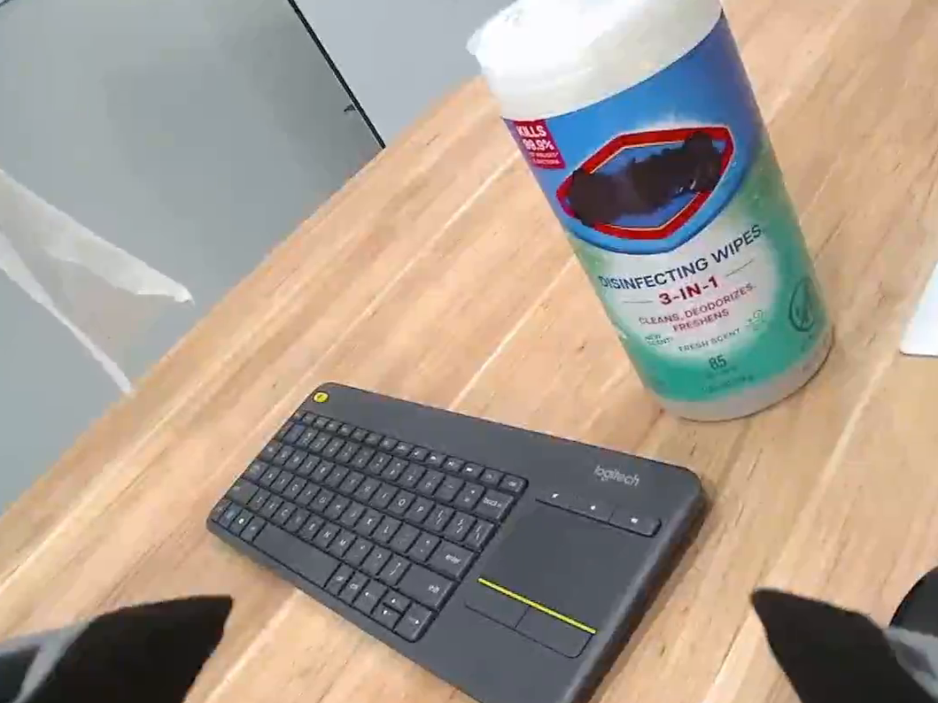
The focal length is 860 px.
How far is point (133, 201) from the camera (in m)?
2.097
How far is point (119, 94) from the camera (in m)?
2.044
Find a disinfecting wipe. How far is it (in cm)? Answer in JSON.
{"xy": [613, 69], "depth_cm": 33.3}
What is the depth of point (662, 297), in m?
0.396
